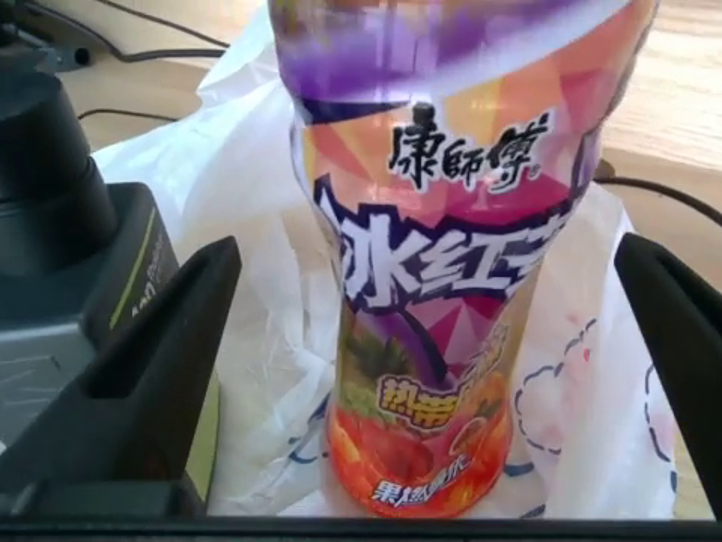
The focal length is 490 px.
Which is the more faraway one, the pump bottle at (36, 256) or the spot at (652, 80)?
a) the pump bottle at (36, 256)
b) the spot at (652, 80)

b) the spot at (652, 80)

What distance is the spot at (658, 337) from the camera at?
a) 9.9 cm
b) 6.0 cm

a) 9.9 cm

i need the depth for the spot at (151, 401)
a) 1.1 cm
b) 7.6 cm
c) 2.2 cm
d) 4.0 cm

b) 7.6 cm

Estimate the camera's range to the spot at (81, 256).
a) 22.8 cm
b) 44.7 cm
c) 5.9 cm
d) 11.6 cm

d) 11.6 cm

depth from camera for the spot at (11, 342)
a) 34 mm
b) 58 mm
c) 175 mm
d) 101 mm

d) 101 mm

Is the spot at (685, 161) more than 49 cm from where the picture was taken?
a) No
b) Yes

a) No

